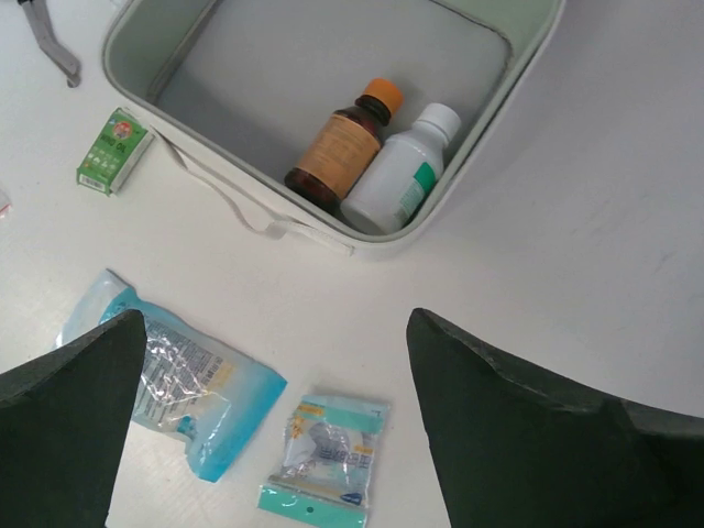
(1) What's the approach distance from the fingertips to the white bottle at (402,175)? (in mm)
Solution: 165 mm.
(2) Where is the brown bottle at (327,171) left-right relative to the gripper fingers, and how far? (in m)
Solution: 0.034 m to the right.
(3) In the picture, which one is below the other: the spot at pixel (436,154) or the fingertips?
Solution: The fingertips.
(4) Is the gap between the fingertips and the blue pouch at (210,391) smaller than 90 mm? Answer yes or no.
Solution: No.
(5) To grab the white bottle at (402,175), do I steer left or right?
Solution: Right.
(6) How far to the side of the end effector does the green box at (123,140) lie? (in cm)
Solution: 12.4 cm to the left.
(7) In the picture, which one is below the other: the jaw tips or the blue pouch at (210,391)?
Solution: The blue pouch at (210,391).
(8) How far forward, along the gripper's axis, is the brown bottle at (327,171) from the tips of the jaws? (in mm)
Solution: 173 mm.
